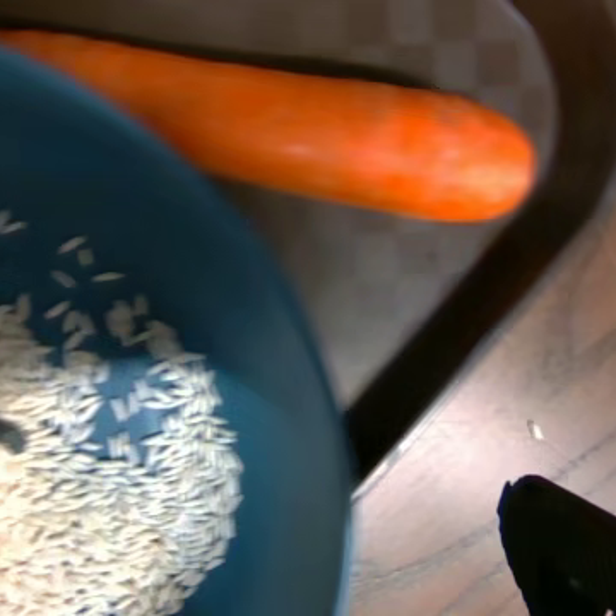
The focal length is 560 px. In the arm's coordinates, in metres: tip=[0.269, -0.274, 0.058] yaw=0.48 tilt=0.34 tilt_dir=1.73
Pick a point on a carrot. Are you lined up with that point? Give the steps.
Carrot: pixel (367, 144)
Spot straight below the gripper: (217, 409)
Offset right in the picture: about 0.034 m
Offset up in the picture: about 0.067 m
Picture right, in the arm's axes = (cos(yaw), sin(yaw)) = (cos(0.48), sin(0.48)) = (0.887, 0.462)
Picture up, in the arm's axes = (-sin(yaw), cos(yaw)) = (-0.462, 0.887)
Move = offset right * picture right + offset up * picture up = 0.034 * (0.887, 0.462) + 0.067 * (-0.462, 0.887) = (-0.001, 0.075) m
New position = tip + move = (0.269, -0.274) + (-0.001, 0.075) = (0.268, -0.199) m
Length of the move = sqrt((-0.001)^2 + 0.075^2) = 0.075 m
Lined up (within 0.02 m)? 0.075 >= 0.02, so no
